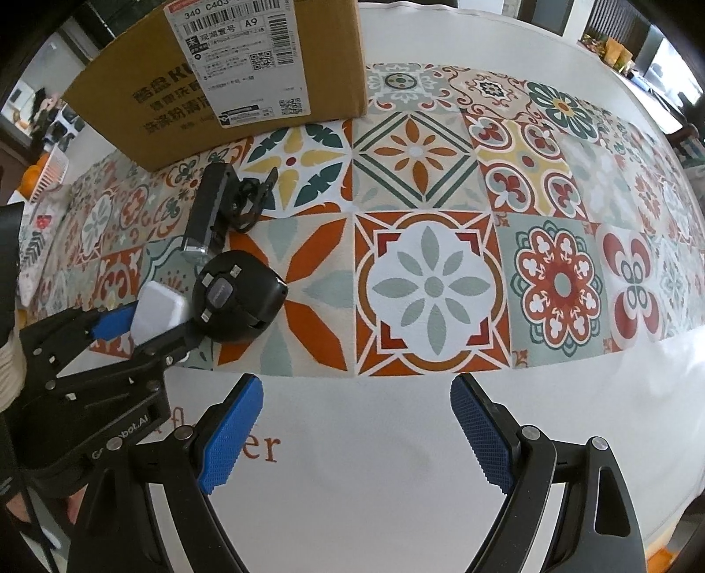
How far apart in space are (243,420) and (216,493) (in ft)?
0.39

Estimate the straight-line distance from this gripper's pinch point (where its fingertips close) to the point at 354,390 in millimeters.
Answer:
19

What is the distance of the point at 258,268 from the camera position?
0.14m

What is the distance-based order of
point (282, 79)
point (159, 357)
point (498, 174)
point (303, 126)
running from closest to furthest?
point (159, 357)
point (282, 79)
point (498, 174)
point (303, 126)

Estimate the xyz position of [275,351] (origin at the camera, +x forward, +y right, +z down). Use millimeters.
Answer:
(153, -47, 28)

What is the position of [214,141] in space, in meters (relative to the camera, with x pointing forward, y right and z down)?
(0.184, -0.124, -0.142)

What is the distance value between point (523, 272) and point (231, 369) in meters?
0.19

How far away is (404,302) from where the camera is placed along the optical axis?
0.493 ft

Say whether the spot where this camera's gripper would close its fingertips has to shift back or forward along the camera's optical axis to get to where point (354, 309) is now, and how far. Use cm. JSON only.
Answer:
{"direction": "forward", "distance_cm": 2.3}

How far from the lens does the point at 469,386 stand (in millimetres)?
97

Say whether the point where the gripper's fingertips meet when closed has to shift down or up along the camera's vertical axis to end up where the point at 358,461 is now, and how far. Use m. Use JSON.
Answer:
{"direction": "down", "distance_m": 0.053}

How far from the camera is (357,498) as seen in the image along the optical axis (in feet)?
0.43

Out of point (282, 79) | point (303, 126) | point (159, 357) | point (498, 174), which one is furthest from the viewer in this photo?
point (303, 126)

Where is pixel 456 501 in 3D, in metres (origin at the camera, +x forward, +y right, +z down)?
(0.124, 0.061, 0.120)

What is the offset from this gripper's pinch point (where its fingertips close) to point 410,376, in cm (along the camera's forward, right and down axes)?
(1.3, 2.8, 0.3)

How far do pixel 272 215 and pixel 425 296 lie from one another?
0.11 meters

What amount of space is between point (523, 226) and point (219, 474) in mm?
204

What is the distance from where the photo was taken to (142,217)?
7.51 inches

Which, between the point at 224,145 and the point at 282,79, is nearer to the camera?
the point at 282,79

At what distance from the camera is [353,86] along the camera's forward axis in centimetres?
14.6

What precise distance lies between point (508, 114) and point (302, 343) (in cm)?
25.4

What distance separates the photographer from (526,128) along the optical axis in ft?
0.54

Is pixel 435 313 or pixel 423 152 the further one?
pixel 423 152

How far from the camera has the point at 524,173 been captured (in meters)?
0.16

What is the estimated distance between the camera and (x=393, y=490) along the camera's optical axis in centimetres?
13.0

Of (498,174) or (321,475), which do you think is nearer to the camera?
(321,475)

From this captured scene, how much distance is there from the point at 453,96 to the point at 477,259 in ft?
0.53
